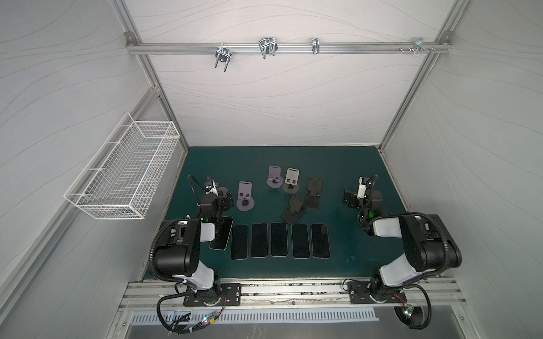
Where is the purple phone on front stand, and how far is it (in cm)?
(259, 239), 87.6 cm
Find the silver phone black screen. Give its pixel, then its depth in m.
(239, 249), 0.849 m
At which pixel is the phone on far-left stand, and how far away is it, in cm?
(279, 232), 90.0 cm
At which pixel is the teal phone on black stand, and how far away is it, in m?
(300, 252), 0.850 m
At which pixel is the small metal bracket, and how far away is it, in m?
(315, 47), 0.802 m
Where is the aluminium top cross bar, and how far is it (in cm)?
(407, 47), 81.6 cm
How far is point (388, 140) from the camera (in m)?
1.22
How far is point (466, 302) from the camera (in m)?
0.74
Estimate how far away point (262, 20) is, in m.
0.78
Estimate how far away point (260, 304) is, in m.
0.74
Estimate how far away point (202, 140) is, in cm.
123.2
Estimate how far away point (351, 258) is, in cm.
83.8
